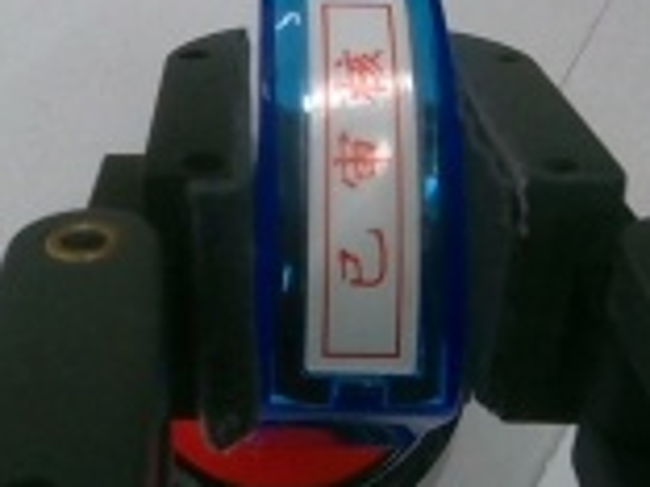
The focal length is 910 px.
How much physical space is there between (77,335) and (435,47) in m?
0.06

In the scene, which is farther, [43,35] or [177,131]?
[43,35]

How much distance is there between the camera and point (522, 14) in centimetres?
20.9

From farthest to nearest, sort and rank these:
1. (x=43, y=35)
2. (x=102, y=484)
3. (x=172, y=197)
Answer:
(x=43, y=35)
(x=172, y=197)
(x=102, y=484)

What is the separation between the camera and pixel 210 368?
0.302ft

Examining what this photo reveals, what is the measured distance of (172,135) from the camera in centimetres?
9.1

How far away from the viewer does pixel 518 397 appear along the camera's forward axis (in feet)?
0.31

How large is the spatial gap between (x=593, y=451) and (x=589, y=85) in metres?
0.13

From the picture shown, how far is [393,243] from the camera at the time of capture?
97mm

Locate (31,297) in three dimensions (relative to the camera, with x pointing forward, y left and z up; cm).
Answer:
(7.1, 2.4, -0.4)

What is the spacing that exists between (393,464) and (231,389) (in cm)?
7.1

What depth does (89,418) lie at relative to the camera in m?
0.06

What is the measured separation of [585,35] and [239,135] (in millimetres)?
141

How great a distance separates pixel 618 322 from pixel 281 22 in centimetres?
5.0

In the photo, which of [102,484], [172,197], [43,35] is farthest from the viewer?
[43,35]

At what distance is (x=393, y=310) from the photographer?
98 millimetres

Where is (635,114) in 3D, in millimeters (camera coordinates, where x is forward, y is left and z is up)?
(203, -68, 29)

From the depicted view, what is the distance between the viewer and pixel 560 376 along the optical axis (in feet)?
0.31

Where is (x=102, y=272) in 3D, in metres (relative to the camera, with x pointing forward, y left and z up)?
(0.075, 0.019, -0.002)

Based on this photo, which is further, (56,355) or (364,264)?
(364,264)

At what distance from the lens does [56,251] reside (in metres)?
0.08

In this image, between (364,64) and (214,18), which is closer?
(364,64)

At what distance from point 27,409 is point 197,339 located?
0.03m
